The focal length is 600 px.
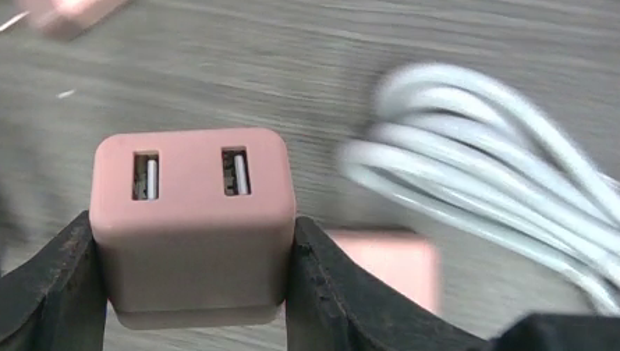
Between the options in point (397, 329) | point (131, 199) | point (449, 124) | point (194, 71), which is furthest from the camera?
point (194, 71)

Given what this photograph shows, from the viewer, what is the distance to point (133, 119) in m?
0.224

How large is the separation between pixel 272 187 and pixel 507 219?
0.381 feet

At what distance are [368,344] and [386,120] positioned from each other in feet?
0.452

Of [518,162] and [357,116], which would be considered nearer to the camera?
[518,162]

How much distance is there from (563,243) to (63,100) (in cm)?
18.2

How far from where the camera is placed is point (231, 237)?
11.5 centimetres

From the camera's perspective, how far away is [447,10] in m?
0.229

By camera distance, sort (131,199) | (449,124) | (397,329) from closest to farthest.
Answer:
1. (397,329)
2. (131,199)
3. (449,124)

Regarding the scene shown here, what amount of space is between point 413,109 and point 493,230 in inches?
2.32

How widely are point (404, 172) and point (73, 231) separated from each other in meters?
0.109

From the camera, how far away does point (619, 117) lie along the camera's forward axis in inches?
9.21

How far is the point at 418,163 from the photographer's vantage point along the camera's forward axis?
7.59 inches

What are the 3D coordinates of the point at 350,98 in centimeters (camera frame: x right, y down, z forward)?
(1.4, -2.9, 22.8)

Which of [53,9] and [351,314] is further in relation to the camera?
[53,9]

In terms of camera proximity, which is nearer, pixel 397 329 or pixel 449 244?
pixel 397 329

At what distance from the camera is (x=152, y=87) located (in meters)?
0.223

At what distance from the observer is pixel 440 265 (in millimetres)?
233

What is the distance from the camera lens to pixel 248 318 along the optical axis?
0.448 feet

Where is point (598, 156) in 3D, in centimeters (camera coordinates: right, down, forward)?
(10.1, -0.7, 23.4)

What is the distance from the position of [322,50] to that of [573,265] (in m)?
0.113

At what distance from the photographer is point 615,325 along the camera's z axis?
4.0cm

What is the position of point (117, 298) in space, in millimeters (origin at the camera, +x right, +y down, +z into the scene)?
(-41, 27, 126)
